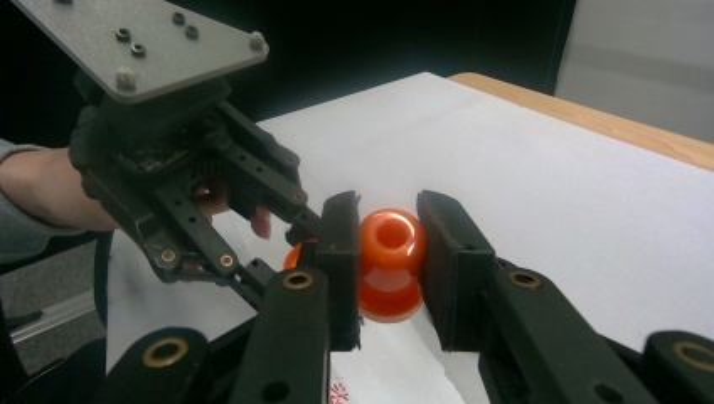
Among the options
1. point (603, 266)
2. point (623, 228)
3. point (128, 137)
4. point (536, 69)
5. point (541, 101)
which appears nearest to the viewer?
point (128, 137)

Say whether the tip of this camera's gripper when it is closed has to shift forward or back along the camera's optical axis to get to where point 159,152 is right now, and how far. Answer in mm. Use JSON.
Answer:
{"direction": "forward", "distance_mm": 42}

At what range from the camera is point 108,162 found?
0.487 ft

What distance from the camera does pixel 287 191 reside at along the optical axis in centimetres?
18.0

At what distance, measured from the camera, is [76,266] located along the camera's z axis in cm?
128.4

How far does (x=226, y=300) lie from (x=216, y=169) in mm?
127

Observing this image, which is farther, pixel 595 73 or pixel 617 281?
pixel 595 73

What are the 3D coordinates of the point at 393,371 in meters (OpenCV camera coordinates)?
(0.021, 0.098, 0.211)

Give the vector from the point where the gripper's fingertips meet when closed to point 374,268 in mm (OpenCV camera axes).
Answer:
(-4, 10, -21)

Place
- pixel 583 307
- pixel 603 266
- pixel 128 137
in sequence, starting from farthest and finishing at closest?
pixel 603 266, pixel 583 307, pixel 128 137

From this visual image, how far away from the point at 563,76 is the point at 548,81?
10.0 cm

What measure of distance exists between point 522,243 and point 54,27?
0.292 m

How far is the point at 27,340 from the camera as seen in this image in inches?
41.38

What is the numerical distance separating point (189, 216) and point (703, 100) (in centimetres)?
175.9

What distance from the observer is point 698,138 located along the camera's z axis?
1.342 meters

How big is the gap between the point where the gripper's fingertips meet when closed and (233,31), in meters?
0.094

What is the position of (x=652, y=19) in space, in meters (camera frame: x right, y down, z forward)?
(1.063, -0.654, 1.306)

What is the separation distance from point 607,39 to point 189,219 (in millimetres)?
1789

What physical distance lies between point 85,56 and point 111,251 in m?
0.267

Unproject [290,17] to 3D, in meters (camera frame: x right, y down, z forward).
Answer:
(-0.141, -0.394, 0.782)

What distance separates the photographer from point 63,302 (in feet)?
3.799

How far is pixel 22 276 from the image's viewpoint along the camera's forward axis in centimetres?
127.3

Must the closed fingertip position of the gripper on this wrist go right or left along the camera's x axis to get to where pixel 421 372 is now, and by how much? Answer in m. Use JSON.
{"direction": "right", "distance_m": 0.029}

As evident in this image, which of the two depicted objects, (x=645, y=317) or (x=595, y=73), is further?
(x=595, y=73)

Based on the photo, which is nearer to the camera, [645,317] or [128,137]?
[128,137]

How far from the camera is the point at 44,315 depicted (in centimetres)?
112.3

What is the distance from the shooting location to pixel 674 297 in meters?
0.230
